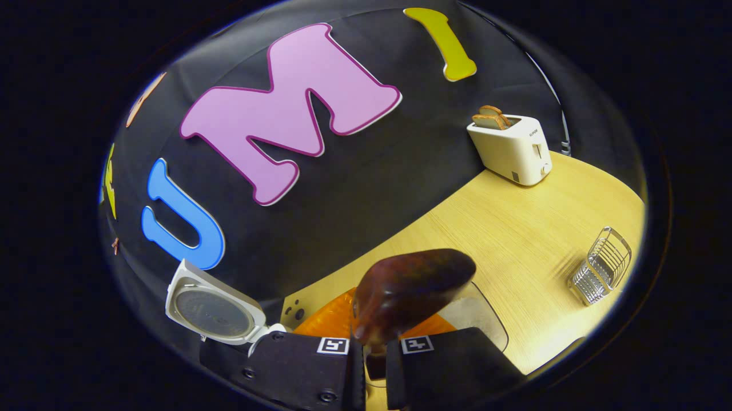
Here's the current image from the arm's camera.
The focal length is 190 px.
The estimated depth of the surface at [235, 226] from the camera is 13.4 inches.
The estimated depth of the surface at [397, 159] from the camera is 15.1 inches.
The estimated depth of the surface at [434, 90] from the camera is 11.9 inches.
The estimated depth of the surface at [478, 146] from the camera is 16.6 inches.
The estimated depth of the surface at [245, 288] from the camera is 19.0 inches.
